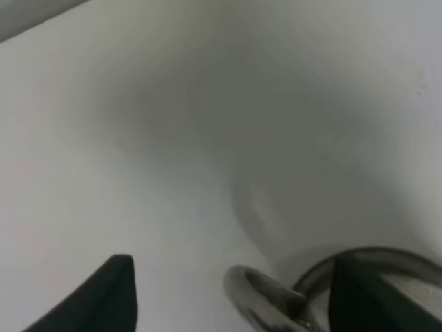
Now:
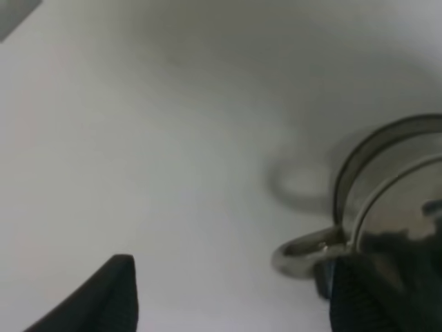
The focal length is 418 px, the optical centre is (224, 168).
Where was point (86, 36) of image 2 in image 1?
[51, 96]
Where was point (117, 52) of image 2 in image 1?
[80, 121]
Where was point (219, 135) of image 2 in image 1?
[171, 234]
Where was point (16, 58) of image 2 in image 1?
out of view
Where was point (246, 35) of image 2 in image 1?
[222, 139]
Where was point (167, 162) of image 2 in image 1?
[106, 250]
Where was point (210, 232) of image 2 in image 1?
out of view
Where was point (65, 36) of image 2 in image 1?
[27, 89]
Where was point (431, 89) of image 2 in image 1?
[395, 239]
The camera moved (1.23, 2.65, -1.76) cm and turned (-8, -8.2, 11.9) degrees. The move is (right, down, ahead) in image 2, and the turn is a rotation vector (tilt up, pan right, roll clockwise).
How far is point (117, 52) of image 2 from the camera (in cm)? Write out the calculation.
Match in image 1: (80, 121)
Lens distortion: small
With the camera's turn undone = (80, 121) rotated by (8, 8.2, -11.9) degrees = (129, 88)
Disparity in y = 88 - 52 = 36 px
Pixels from centre = 88 - 168 = -80 px
Depth = (focal length · move down - pixels from centre · move ahead) / disparity = (418 · 2.65 - (-80) · (-1.76)) / 36 = (1107.7 - 140.8) / 36 = 966.9 / 36 = 26.9 cm
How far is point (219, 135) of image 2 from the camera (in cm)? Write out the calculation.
Match in image 1: (171, 234)
Lens distortion: small
With the camera's turn undone = (171, 234) rotated by (8, 8.2, -11.9) degrees = (240, 178)
Disparity in y = 178 - 135 = 43 px
Pixels from centre = 178 - 168 = 10 px
Depth = (focal length · move down - pixels from centre · move ahead) / disparity = (418 · 2.65 - 10 · (-1.76)) / 43 = (1107.7 - (-17.6)) / 43 = 1125.3 / 43 = 26.2 cm
